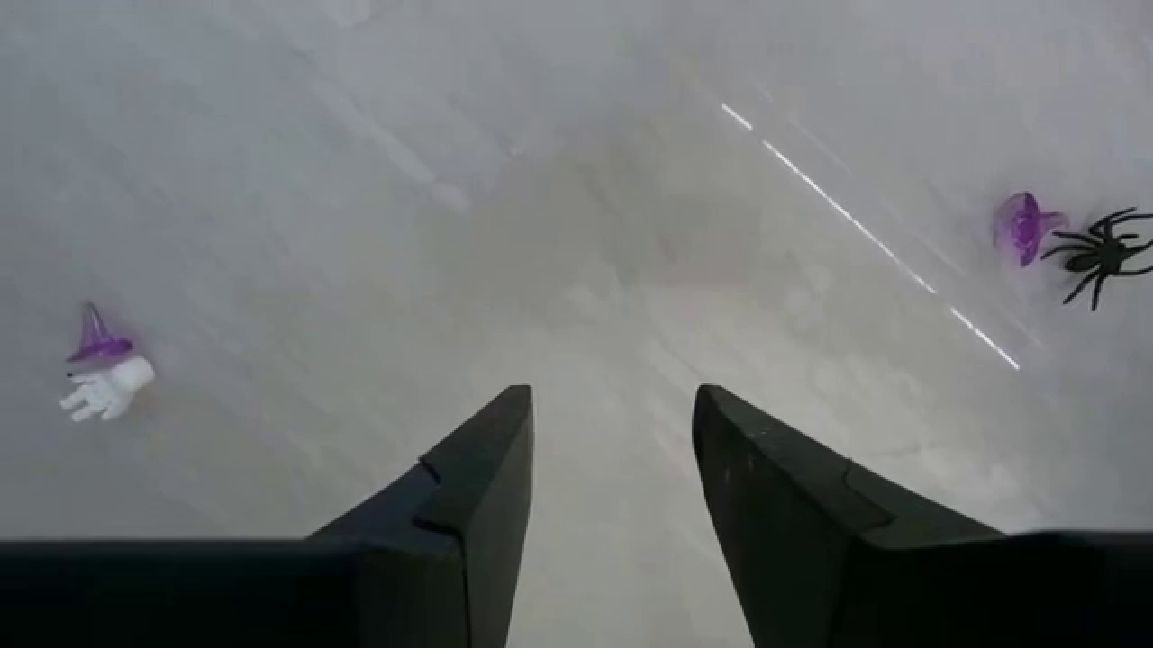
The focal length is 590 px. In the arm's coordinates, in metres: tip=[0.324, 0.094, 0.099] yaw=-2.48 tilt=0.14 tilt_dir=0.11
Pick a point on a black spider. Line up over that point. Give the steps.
Black spider: pixel (1098, 254)
Spot straight below the gripper: (636, 293)
Offset right in the picture ≈ 0.153 m
Offset up in the picture ≈ 0.015 m
Picture right, in the arm's axes = (cos(yaw), sin(yaw)) = (cos(-2.48), sin(-2.48)) = (-0.789, -0.614)
Picture up, in the arm's axes = (-sin(yaw), cos(yaw)) = (0.614, -0.789)
Move = offset right × picture right + offset up × picture up = 0.153 × (-0.789, -0.614) + 0.015 × (0.614, -0.789) = (-0.112, -0.106) m
Goal = tip + move = (0.324, 0.094) + (-0.112, -0.106) = (0.212, -0.012) m
Length of the move = √((-0.112)² + (-0.106)²) = 0.154 m
Lined up to begin with (within 0.02 m)? 0.154 ≥ 0.02, so no
